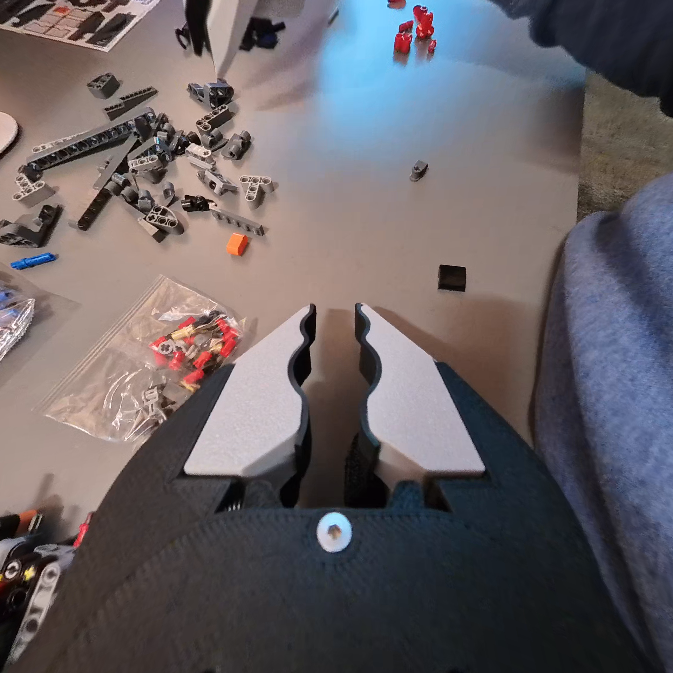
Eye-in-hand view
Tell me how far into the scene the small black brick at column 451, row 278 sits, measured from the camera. 7.0 inches
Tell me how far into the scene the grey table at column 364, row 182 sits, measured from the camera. 8.3 inches
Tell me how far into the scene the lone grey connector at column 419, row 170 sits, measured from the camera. 8.1 inches
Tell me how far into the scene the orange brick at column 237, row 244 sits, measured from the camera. 7.3 inches
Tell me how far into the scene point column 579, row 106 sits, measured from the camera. 9.2 inches
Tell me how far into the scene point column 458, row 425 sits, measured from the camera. 2.9 inches
